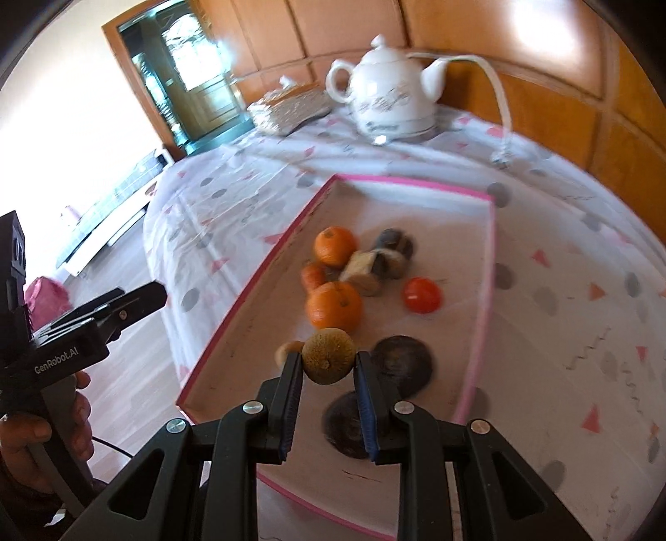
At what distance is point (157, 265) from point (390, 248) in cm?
38.0

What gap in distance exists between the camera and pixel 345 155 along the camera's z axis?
14.47 inches

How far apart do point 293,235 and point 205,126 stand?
4469mm

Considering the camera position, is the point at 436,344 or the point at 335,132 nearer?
the point at 436,344

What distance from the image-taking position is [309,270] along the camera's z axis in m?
0.220

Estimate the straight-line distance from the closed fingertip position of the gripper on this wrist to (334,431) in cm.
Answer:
5.1

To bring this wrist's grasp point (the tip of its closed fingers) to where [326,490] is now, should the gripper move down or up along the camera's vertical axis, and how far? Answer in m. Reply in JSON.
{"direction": "down", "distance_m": 0.099}

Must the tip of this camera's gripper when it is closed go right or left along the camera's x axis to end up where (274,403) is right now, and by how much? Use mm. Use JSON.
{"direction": "left", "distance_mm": 19}

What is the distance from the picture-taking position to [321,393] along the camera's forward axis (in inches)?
6.98

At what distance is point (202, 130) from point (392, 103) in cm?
435.6

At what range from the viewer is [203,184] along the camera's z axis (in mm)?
477

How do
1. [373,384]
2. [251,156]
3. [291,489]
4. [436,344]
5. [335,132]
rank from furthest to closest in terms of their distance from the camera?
[251,156], [335,132], [436,344], [291,489], [373,384]

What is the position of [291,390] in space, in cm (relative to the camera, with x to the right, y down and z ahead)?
(-1.3, 3.7, 8.9)

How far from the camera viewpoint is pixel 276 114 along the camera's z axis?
476 millimetres

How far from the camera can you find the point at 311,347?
4.46 inches

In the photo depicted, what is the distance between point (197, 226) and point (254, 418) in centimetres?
37.9

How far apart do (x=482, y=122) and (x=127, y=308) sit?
531 millimetres

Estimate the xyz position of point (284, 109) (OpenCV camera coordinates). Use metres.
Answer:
(-0.098, -0.418, 0.477)

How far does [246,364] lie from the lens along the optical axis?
206 mm

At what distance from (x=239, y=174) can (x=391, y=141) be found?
29.1cm

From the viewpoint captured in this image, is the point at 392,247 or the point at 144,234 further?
the point at 144,234

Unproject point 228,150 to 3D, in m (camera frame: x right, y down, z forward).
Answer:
(-0.259, -0.368, 0.564)

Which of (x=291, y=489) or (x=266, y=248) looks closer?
(x=291, y=489)

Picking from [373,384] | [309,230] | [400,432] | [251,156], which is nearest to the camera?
[400,432]

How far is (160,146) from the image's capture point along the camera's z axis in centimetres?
182.0

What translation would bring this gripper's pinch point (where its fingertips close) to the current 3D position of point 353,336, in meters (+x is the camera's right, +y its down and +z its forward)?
(0.019, 0.000, 0.068)

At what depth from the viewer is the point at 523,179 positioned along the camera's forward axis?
259 mm
